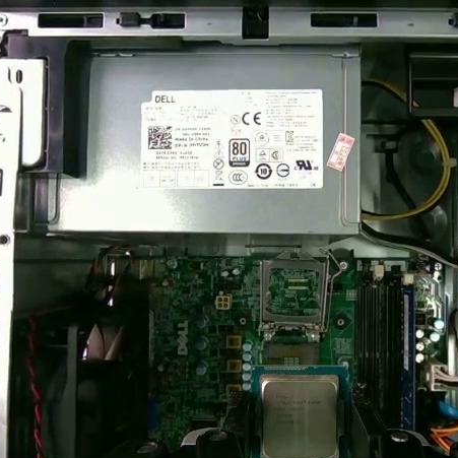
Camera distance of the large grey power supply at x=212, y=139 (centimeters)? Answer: 17.1 centimeters
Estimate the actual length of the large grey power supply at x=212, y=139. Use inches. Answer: 4.6 inches
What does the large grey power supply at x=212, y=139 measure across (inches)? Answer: 3.1 inches
